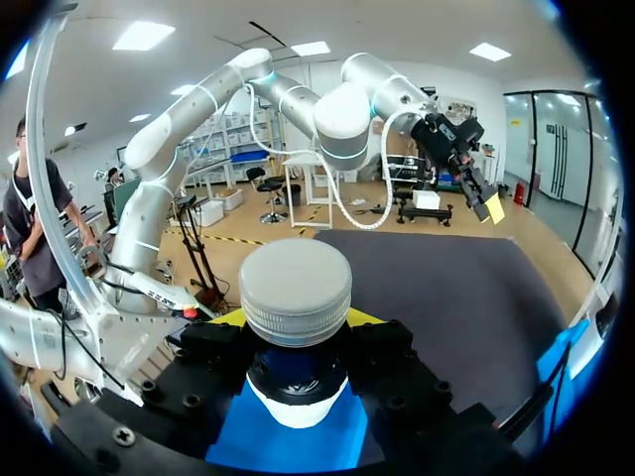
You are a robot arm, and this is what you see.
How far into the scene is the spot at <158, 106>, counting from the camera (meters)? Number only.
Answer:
3.249
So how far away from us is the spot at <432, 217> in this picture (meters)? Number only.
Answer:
2.079
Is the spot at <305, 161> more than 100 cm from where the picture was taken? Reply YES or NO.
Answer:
YES.
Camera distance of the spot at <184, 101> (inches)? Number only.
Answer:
14.2
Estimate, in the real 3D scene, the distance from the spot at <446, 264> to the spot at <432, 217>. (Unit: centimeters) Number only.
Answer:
201.4
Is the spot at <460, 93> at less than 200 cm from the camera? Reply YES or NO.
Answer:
NO.
